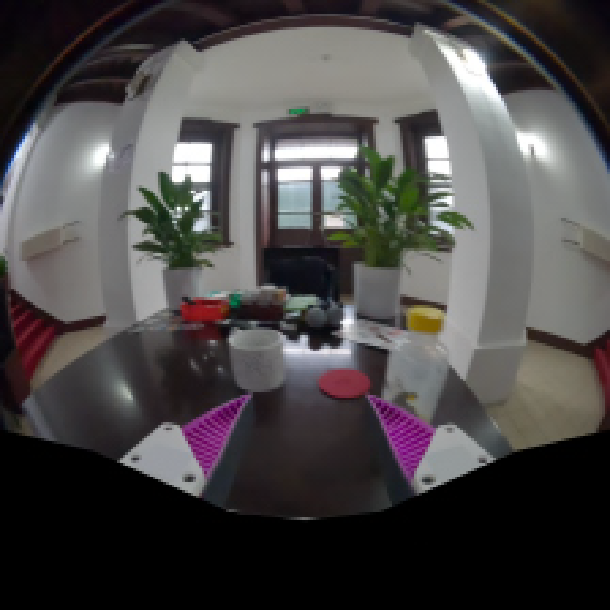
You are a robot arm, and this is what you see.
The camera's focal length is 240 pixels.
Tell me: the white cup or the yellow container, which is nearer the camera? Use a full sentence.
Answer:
Of the white cup and the yellow container, the lower depth value goes to the yellow container.
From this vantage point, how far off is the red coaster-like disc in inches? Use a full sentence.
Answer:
Looking through the camera, the red coaster-like disc is about 14.9 inches away.
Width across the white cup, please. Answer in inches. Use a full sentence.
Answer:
Side to side, the width of the white cup is about 3.2 inches.
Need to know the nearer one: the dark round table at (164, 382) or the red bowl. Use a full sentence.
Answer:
Of the dark round table and the red bowl, the camera is closer to the dark round table.
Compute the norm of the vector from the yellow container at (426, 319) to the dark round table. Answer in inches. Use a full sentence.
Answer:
The dark round table lies at a distance from the yellow container of about 16.6 inches.
